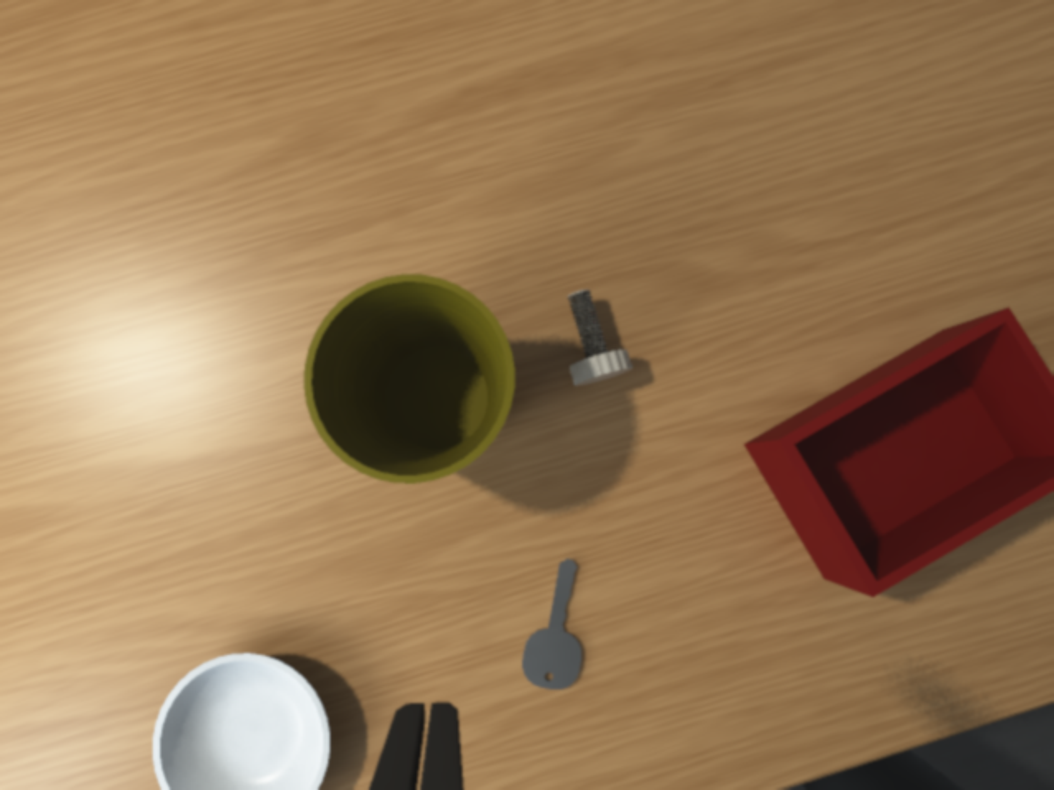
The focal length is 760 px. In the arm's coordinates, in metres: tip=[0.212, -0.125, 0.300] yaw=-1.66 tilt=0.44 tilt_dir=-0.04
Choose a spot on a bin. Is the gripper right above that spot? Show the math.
Bin: pixel (916, 453)
Going straight down, the gripper lands at: (499, 545)
Offset right in the image: about 0.204 m
Offset up in the image: about 0.039 m
Image right, in the arm's axes = (cos(yaw), sin(yaw)) = (cos(-1.66), sin(-1.66)) = (-0.089, -0.996)
Image up, in the arm's axes = (-sin(yaw), cos(yaw)) = (0.996, -0.089)
Move = offset right * image right + offset up * image up = 0.204 * (-0.089, -0.996) + 0.039 * (0.996, -0.089) = (0.021, -0.207) m
New position = tip + move = (0.212, -0.125) + (0.021, -0.207) = (0.233, -0.332) m
Distance to move = sqrt(0.021^2 + (-0.207)^2) = 0.208 m
Lined up (within 0.02 m)? 0.208 >= 0.02, so no
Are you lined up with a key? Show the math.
Key: pixel (554, 641)
Going straight down, the gripper lands at: (499, 545)
Offset right in the image: about 0.025 m
Offset up in the image: about -0.045 m
Image right, in the arm's axes = (cos(yaw), sin(yaw)) = (cos(-1.66), sin(-1.66)) = (-0.089, -0.996)
Image up, in the arm's axes = (-sin(yaw), cos(yaw)) = (0.996, -0.089)
Move = offset right * image right + offset up * image up = 0.025 * (-0.089, -0.996) + (-0.045) * (0.996, -0.089) = (-0.047, -0.021) m
New position = tip + move = (0.212, -0.125) + (-0.047, -0.021) = (0.165, -0.146) m
Distance to move = sqrt((-0.047)^2 + (-0.021)^2) = 0.051 m
Lined up (within 0.02 m)? 0.051 >= 0.02, so no
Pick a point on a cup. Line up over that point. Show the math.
Cup: pixel (409, 379)
Going straight down, the gripper lands at: (499, 545)
Offset right in the image: about -0.042 m
Offset up in the image: about 0.083 m
Image right, in the arm's axes = (cos(yaw), sin(yaw)) = (cos(-1.66), sin(-1.66)) = (-0.089, -0.996)
Image up, in the arm's axes = (-sin(yaw), cos(yaw)) = (0.996, -0.089)
Move = offset right * image right + offset up * image up = -0.042 * (-0.089, -0.996) + 0.083 * (0.996, -0.089) = (0.086, 0.034) m
New position = tip + move = (0.212, -0.125) + (0.086, 0.034) = (0.298, -0.091) m
Distance to move = sqrt(0.086^2 + 0.034^2) = 0.092 m
Lined up before moving (within 0.02 m)? 0.092 >= 0.02, so no
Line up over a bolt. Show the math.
Bolt: pixel (593, 344)
Going straight down, the gripper lands at: (499, 545)
Offset right in the image: about 0.048 m
Offset up in the image: about 0.095 m
Image right, in the arm's axes = (cos(yaw), sin(yaw)) = (cos(-1.66), sin(-1.66)) = (-0.089, -0.996)
Image up, in the arm's axes = (-sin(yaw), cos(yaw)) = (0.996, -0.089)
Move = offset right * image right + offset up * image up = 0.048 * (-0.089, -0.996) + 0.095 * (0.996, -0.089) = (0.090, -0.056) m
New position = tip + move = (0.212, -0.125) + (0.090, -0.056) = (0.302, -0.181) m
Distance to move = sqrt(0.090^2 + (-0.056)^2) = 0.106 m
Lined up before moving (within 0.02 m)? 0.106 >= 0.02, so no
